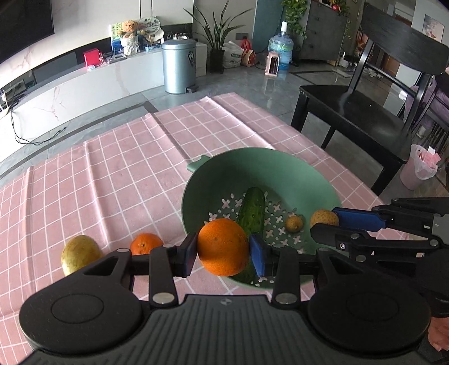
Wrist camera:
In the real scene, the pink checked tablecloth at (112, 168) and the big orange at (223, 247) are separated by 32 centimeters, point to point.
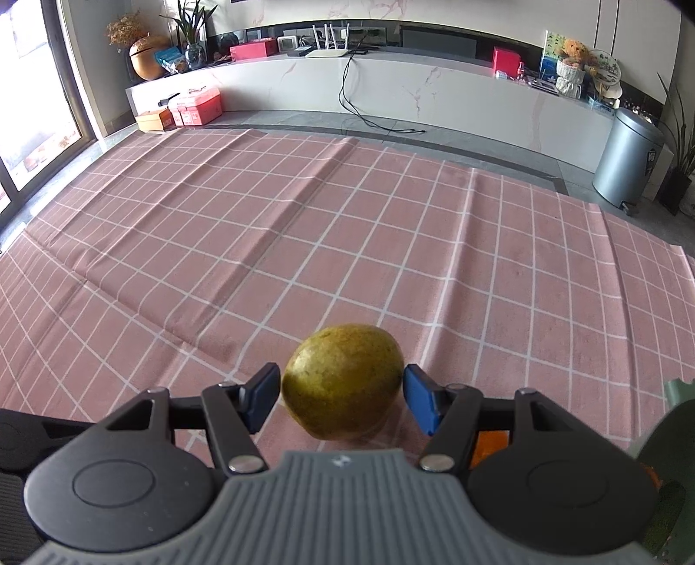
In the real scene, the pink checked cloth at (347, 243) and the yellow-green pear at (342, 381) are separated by 17 centimeters, point to point.
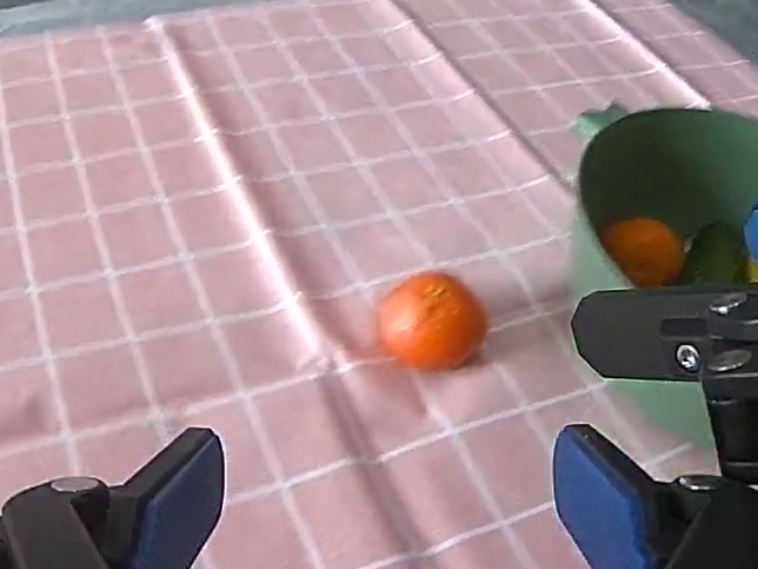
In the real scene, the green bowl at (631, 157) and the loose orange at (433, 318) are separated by 14 centimeters, point to point.
